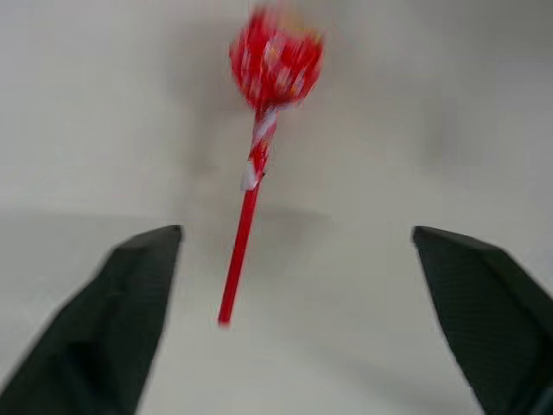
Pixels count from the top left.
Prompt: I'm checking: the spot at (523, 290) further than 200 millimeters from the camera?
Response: No

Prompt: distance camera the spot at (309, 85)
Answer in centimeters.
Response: It's roughly 10.3 centimeters from the lens.

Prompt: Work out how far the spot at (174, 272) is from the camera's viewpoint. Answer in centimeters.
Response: About 9.5 centimeters from the camera.

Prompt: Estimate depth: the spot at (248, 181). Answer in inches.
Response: Roughly 4.2 inches from the viewpoint.

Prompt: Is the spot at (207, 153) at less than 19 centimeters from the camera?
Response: Yes

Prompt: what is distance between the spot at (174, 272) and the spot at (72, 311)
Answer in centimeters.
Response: 3.4 centimeters

